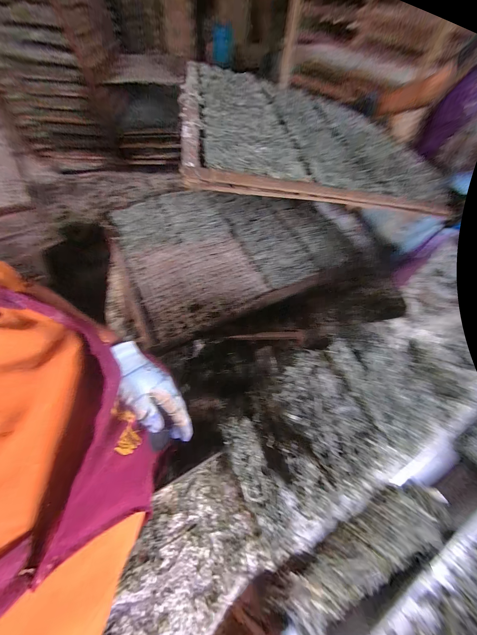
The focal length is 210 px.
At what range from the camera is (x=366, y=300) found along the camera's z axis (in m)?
0.881

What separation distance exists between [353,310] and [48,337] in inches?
36.66

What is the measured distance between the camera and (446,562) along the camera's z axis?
37.1 centimetres

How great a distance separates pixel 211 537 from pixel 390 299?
1.002m

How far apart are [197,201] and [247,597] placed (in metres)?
1.220

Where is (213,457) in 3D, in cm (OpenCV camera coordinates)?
(-5.0, 27.6, 41.1)

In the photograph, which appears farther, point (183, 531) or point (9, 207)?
point (9, 207)

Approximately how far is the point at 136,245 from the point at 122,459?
0.864 metres

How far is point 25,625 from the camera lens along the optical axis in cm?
12.5

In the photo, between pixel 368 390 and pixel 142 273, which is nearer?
pixel 368 390

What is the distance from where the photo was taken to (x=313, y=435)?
1.164ft

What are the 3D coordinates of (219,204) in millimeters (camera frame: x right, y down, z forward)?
(-94, -550, 1012)

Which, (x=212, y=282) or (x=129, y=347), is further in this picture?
(x=212, y=282)

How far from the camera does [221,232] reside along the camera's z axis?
93.0cm

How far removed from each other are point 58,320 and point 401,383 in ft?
1.961

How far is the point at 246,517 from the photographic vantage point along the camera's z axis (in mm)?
378

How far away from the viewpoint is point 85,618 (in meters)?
0.153

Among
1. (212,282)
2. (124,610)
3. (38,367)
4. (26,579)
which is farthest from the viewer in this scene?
(212,282)

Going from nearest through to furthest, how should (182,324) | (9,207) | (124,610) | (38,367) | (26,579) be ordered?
(26,579) → (38,367) → (124,610) → (182,324) → (9,207)

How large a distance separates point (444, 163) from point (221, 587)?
1355mm

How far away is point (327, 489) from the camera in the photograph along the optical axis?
36.3 cm

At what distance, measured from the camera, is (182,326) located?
72.2 centimetres

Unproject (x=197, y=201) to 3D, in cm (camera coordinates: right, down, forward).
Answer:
(-20.2, -57.0, 102.5)
